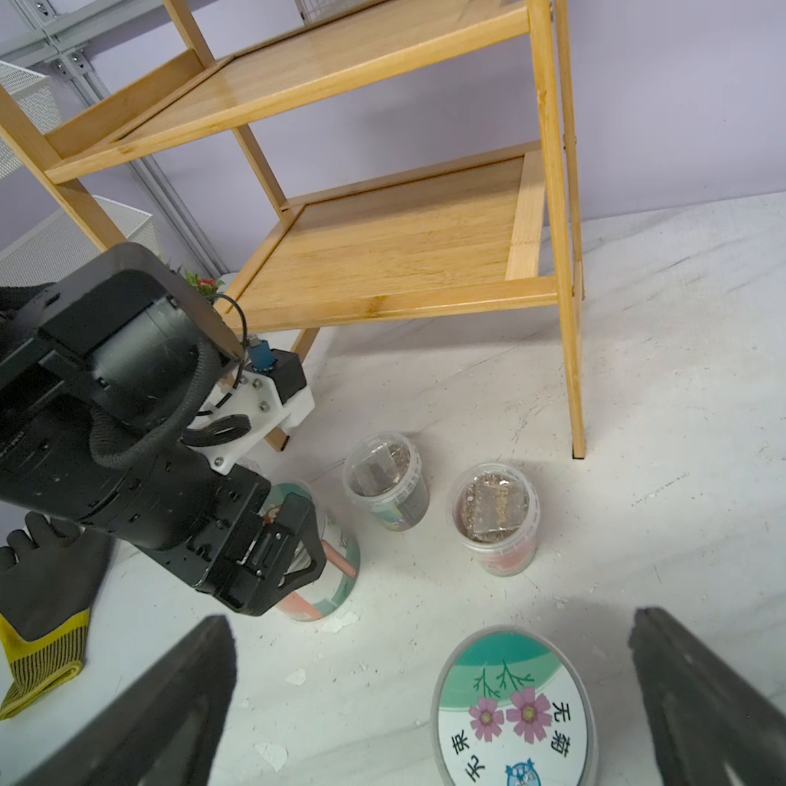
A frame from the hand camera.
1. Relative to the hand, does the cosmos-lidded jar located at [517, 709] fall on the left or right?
Right.
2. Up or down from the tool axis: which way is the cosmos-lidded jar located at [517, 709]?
Down.
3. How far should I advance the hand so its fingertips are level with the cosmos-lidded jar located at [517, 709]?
7.1 cm.
